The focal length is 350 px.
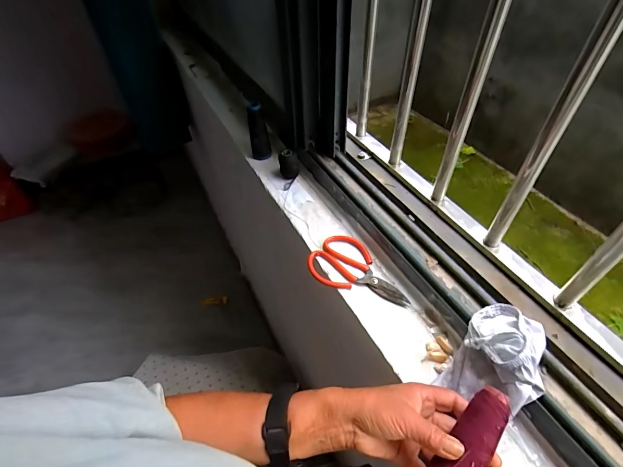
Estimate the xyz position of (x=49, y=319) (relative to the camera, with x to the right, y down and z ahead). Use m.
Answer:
(-1.036, 0.339, 1.366)

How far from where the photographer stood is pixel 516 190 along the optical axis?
1.452ft

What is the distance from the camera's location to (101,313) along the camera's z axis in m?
1.41

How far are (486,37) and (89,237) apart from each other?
186.8cm

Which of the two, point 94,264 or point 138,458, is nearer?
point 138,458

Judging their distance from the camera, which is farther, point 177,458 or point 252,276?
point 252,276

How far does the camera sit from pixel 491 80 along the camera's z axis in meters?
1.92

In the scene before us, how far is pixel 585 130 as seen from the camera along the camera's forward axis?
5.493ft

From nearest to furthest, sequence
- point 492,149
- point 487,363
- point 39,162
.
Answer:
point 487,363 → point 39,162 → point 492,149

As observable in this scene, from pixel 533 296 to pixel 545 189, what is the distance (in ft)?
6.05

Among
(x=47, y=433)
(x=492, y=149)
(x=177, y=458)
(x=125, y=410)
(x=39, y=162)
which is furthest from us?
(x=492, y=149)

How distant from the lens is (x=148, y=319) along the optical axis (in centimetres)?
141.0

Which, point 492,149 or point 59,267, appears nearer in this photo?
point 59,267

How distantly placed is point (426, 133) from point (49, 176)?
206.5 centimetres

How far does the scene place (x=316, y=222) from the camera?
22.36 inches

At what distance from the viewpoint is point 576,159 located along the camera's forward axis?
174.7cm

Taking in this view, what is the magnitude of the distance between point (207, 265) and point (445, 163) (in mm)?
1318

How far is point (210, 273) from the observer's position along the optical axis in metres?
1.59

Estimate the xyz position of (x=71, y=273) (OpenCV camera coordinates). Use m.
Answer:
(-1.068, 0.179, 1.534)

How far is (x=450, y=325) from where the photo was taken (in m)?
0.43

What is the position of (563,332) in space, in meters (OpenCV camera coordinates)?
(0.315, 0.124, 0.431)

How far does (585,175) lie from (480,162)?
1.602 ft

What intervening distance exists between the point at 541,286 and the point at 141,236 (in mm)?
1722
